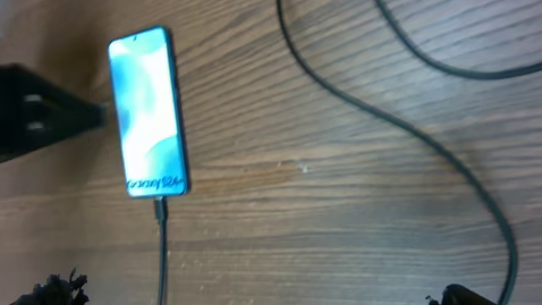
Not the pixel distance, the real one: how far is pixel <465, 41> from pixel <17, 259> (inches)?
21.7 inches
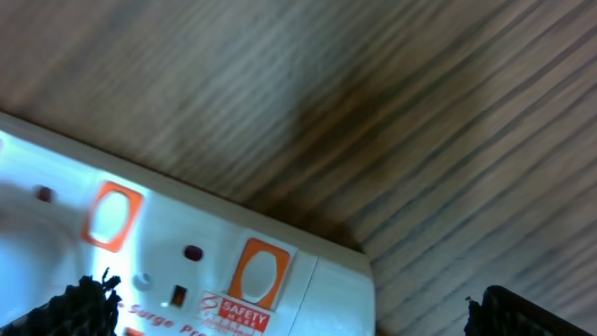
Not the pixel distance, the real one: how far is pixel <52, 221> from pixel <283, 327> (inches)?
3.3 inches
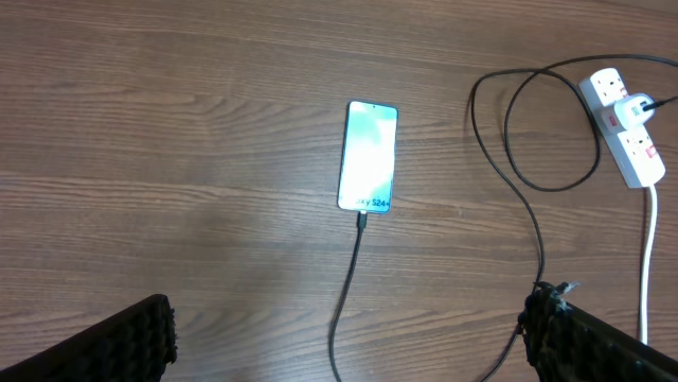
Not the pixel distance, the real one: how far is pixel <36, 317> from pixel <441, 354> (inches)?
20.5 inches
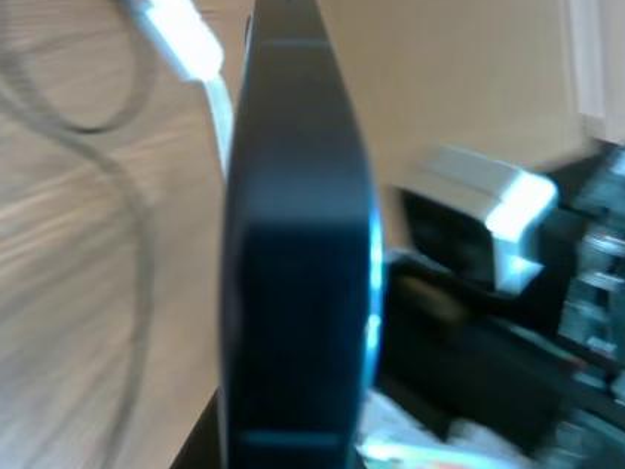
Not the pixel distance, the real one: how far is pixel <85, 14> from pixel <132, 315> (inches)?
12.3 inches
